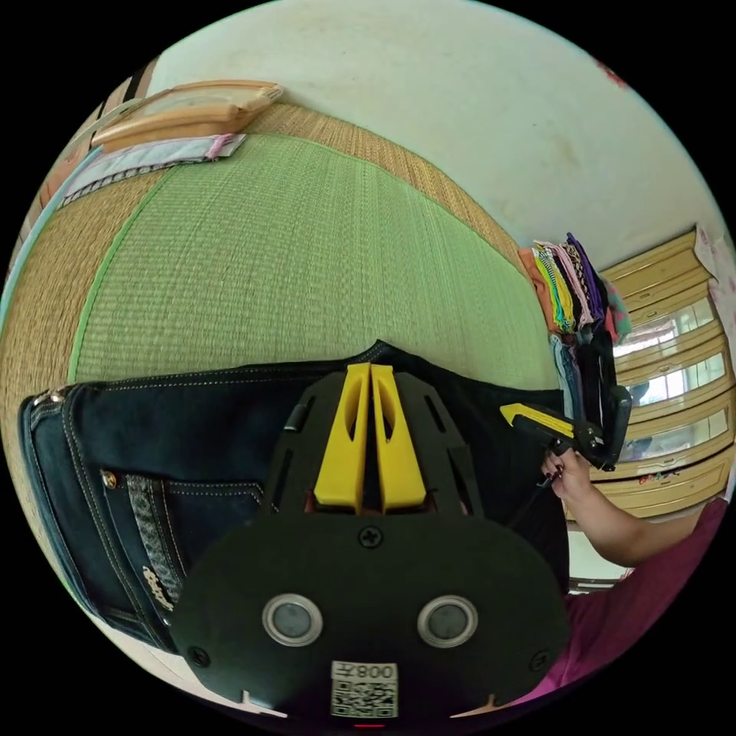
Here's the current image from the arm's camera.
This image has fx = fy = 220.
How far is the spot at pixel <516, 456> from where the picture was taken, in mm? 383mm
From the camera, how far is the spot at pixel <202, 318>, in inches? 7.4in
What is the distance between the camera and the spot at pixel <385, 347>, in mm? 289mm
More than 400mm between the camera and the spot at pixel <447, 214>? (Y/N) Y
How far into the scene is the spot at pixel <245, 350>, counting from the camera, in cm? 20.9cm
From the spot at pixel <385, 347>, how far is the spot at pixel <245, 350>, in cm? 17.4cm
